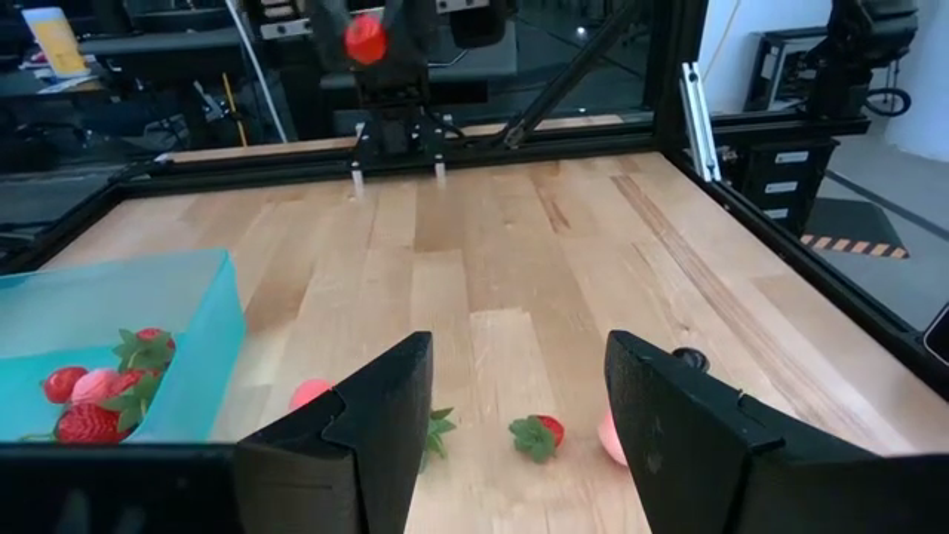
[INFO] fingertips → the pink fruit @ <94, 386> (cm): 32
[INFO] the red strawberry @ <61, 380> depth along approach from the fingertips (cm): 18
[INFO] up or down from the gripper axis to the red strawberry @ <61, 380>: down
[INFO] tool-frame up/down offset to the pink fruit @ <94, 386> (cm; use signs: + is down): 12
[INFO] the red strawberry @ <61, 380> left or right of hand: left
